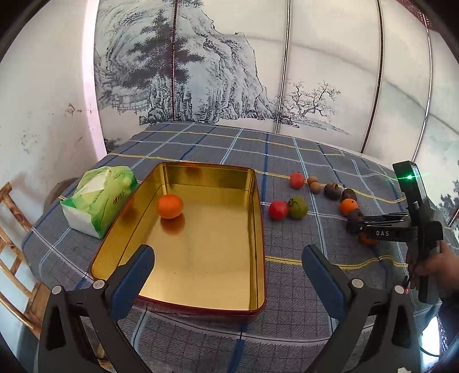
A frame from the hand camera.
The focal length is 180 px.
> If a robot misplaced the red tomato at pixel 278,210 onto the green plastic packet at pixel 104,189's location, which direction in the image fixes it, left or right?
right
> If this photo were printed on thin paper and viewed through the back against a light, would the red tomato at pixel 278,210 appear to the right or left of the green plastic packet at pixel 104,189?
left
